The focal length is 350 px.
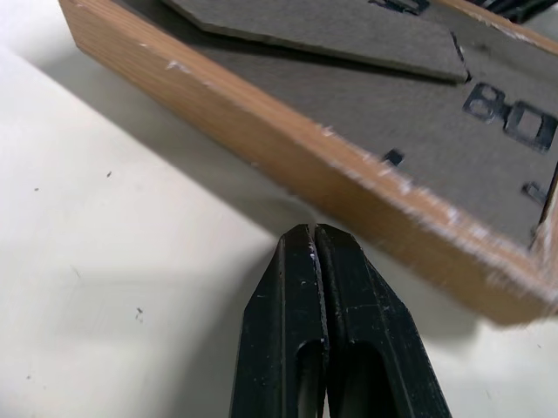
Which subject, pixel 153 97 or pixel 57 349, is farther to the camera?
pixel 153 97

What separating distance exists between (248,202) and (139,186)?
3.4cm

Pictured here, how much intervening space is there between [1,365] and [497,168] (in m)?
0.138

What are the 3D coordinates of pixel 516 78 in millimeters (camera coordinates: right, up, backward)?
(92, 51, -131)

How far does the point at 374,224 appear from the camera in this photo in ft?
0.296

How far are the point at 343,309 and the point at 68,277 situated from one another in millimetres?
73

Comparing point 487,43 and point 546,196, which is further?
point 487,43

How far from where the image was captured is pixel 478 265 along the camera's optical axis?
0.259ft

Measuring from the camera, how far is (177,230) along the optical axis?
99 mm

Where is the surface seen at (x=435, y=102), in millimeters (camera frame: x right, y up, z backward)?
(53, 36, -114)

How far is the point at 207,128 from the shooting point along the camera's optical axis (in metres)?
0.106

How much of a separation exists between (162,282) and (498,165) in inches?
3.96

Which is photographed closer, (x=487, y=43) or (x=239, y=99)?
(x=239, y=99)

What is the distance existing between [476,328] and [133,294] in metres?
0.093

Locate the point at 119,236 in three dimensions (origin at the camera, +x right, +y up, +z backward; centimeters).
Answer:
(-4.5, -0.7, -9.7)

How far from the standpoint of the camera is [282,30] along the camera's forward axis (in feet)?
0.348

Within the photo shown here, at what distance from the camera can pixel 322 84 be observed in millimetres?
107

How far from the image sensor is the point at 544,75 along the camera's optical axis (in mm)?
134

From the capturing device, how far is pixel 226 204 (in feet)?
0.346

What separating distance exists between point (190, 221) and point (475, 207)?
0.255 ft

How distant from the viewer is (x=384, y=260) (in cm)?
10.1
